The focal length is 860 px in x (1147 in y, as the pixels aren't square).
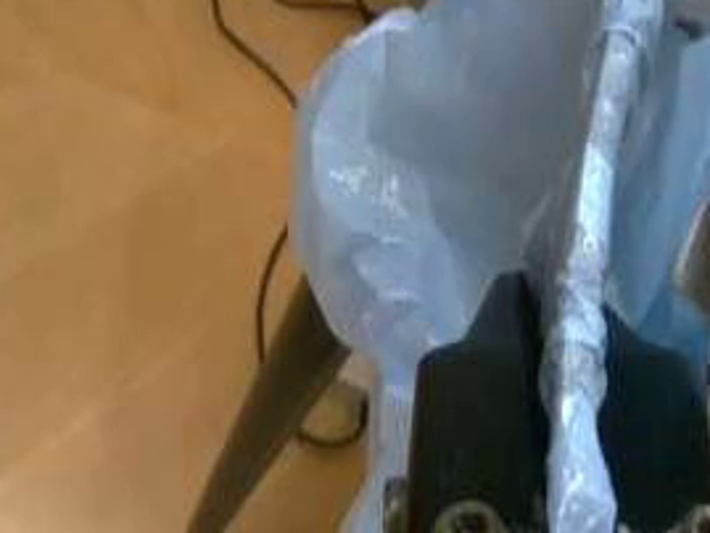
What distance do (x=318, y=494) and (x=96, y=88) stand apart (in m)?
0.42

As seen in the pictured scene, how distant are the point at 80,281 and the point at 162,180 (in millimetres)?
126

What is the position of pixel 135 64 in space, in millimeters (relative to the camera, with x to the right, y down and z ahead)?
(-246, -172, 1036)

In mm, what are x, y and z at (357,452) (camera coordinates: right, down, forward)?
(6, 155, 946)

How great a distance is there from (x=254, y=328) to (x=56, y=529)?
25.1cm

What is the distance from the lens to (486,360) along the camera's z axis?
109mm

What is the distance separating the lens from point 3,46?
3.261 feet

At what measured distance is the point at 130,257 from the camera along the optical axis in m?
0.95

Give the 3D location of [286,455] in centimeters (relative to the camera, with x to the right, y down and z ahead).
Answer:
(-7.0, 15.3, 92.8)

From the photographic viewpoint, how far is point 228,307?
3.173 ft

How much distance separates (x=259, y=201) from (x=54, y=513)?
0.34 meters

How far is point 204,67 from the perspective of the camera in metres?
1.06

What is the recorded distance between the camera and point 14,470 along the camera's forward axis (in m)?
0.85

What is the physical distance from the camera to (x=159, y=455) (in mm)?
890

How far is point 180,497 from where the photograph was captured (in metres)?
0.88

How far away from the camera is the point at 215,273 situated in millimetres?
976
